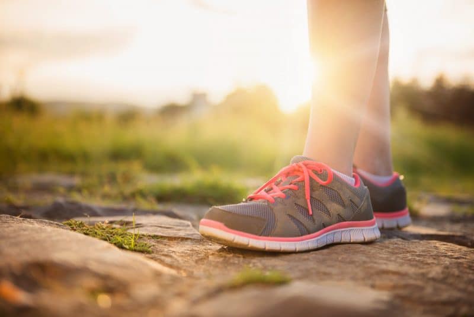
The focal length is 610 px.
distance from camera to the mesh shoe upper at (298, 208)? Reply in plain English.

Close to 35.8 in.

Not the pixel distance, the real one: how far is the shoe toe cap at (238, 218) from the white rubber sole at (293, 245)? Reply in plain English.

Around 3.5 in, point to point.

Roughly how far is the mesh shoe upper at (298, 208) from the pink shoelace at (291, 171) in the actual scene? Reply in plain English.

Roughly 2.6 in in a straight line.

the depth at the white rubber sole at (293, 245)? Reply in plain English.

Maybe 34.5 in.

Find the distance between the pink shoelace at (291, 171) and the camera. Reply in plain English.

Roughly 37.2 in from the viewpoint.

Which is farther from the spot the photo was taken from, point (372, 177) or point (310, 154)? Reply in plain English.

Point (372, 177) is farther.

